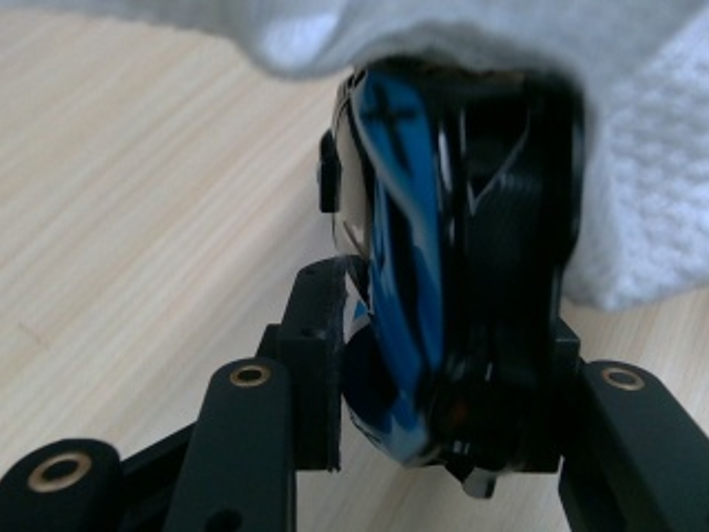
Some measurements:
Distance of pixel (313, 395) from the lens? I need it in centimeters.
7.6

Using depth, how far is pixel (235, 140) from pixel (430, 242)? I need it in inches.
7.0

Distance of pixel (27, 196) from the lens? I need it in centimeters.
22.0

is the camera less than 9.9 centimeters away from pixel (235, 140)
nope

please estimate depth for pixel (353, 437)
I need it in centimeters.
13.4

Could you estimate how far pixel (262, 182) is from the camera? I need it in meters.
0.202

